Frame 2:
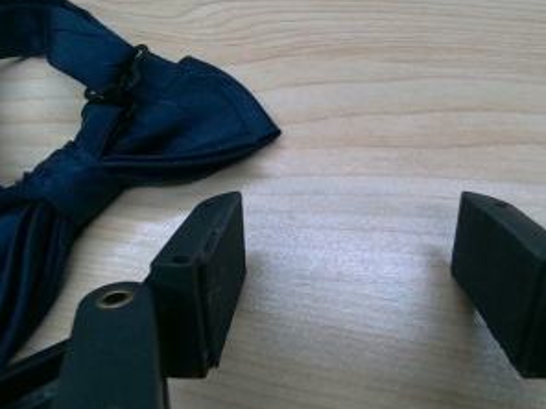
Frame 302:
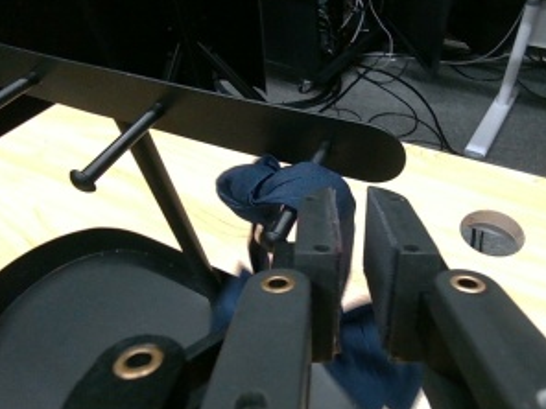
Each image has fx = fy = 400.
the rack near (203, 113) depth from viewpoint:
0.144 metres
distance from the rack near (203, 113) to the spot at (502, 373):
0.122 metres
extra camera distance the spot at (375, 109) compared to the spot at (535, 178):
1.230 metres
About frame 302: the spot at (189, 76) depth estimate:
1.472 metres
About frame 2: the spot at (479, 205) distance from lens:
0.081 metres
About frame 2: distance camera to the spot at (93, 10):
0.172 metres
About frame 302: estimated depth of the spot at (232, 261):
0.331 metres
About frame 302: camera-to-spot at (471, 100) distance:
1.527 metres
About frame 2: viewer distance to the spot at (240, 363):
0.097 metres
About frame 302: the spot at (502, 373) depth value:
0.048 metres
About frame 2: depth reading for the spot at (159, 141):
0.121 metres
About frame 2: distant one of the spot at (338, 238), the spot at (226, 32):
the spot at (226, 32)
